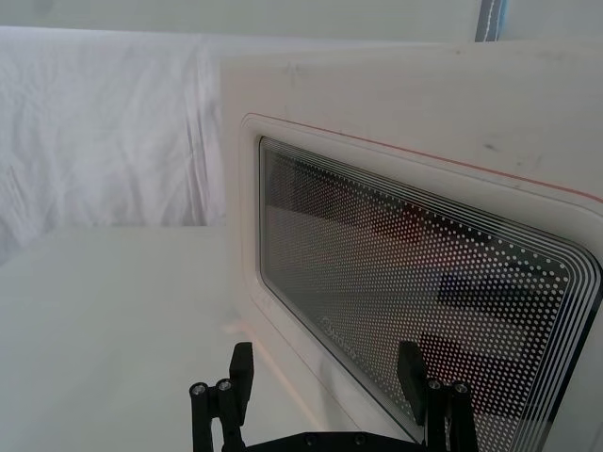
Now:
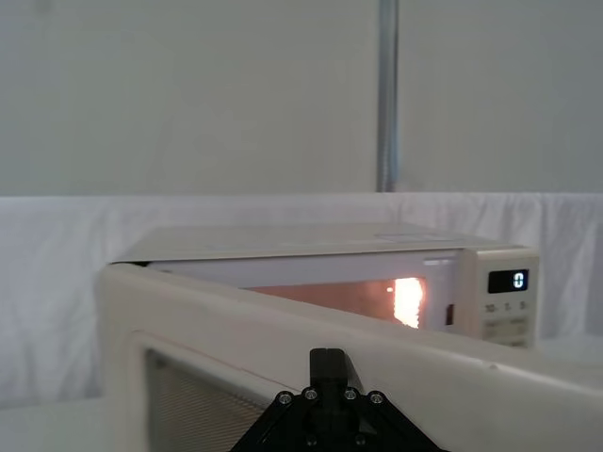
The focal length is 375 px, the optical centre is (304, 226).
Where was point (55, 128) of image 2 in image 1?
out of view
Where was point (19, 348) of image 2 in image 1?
[127, 179]
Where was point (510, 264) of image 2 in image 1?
out of view
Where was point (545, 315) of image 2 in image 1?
out of view
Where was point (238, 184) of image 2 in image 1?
[322, 33]
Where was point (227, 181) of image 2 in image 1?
[311, 30]
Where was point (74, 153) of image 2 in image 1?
out of view
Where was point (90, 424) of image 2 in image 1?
[195, 241]
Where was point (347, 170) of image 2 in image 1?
[443, 21]
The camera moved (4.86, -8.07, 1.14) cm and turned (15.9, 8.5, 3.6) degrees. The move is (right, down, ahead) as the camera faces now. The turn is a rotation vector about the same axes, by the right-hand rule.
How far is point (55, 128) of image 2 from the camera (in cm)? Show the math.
In image 1: out of view, so can't triangulate
Depth ≈ 77.2 cm
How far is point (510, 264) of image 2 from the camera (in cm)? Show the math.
In image 1: out of view, so can't triangulate
Depth ≈ 38.9 cm
